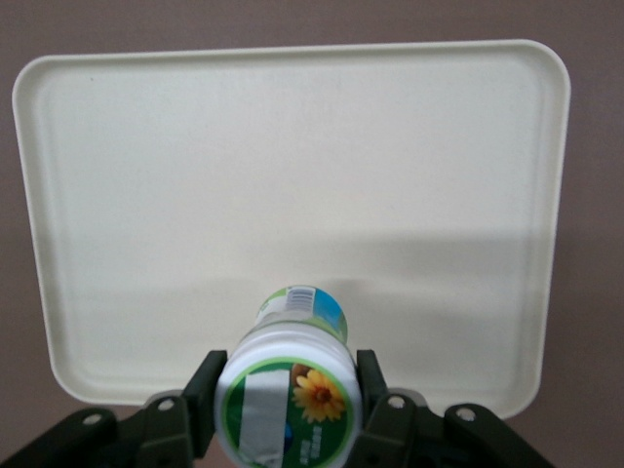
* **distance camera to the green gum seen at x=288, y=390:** 5.1 inches.
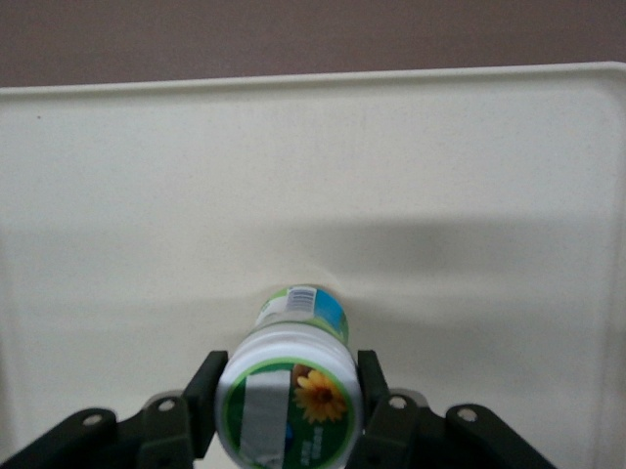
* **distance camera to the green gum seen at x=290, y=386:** 5.1 inches.
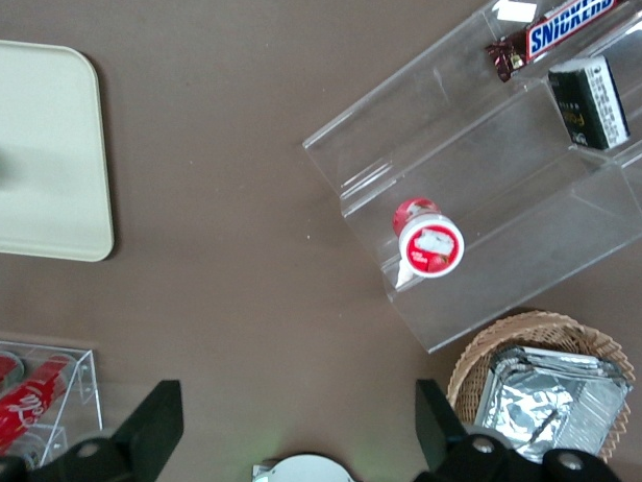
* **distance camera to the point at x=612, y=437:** 21.3 inches.
